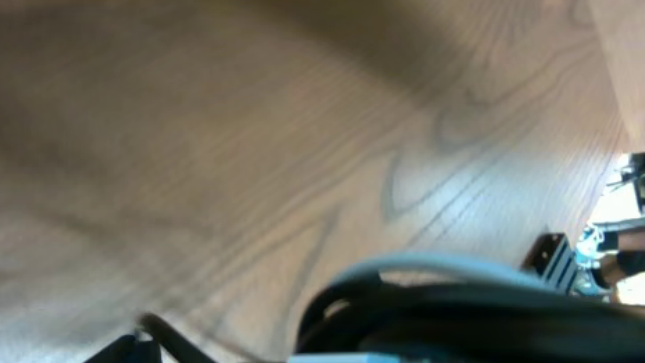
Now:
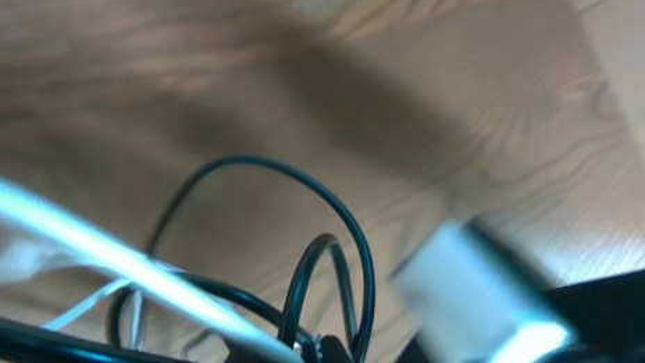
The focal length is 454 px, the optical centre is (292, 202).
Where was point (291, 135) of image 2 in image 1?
[262, 50]
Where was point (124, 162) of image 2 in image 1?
[37, 95]
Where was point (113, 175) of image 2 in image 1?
[23, 117]
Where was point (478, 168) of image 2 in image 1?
[466, 86]
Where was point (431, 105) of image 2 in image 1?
[419, 9]
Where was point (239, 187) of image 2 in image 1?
[203, 122]
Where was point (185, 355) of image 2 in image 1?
hidden
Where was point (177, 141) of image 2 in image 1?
[112, 61]
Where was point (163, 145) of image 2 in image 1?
[93, 68]
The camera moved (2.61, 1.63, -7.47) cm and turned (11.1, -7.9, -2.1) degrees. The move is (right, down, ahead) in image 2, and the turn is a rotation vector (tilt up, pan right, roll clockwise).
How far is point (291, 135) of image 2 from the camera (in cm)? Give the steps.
Match in image 1: (262, 50)
Lens distortion: small
Corrected for the turn = (262, 50) rotated by (-11.1, 7.9, 2.1) degrees = (329, 143)
Shift in x = 329 - 291 = 38 px
Pixels from centre = 329 - 292 = 37 px
Depth = (focal length · move right - pixels from centre · move ahead) / shift = (454 · 2.61 - 37 · (-7.47)) / 38 = (1184.94 - (-276.39)) / 38 = 1461.33 / 38 = 38.5 cm
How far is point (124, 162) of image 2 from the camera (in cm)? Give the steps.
Match in image 1: (37, 95)
Lens distortion: small
Corrected for the turn = (37, 95) rotated by (-11.1, 7.9, 2.1) degrees = (122, 181)
Shift in y = 181 - 162 = 19 px
Pixels from centre = 181 - 202 = -21 px
Depth = (focal length · move down - pixels from centre · move ahead) / shift = (454 · 1.63 - (-21) · (-7.47)) / 19 = (740.02 - 156.87) / 19 = 583.15 / 19 = 30.7 cm
